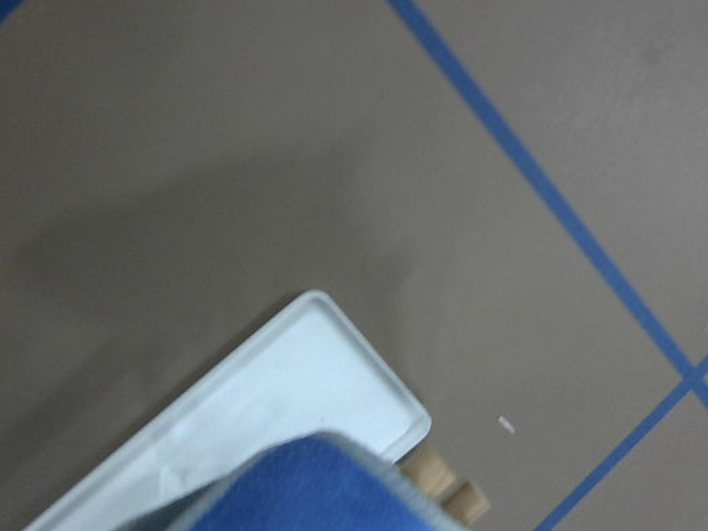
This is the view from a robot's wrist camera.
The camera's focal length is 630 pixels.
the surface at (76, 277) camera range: 299 mm
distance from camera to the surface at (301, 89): 300 mm
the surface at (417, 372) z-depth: 350 mm
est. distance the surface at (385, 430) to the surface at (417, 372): 38 mm
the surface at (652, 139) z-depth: 349 mm
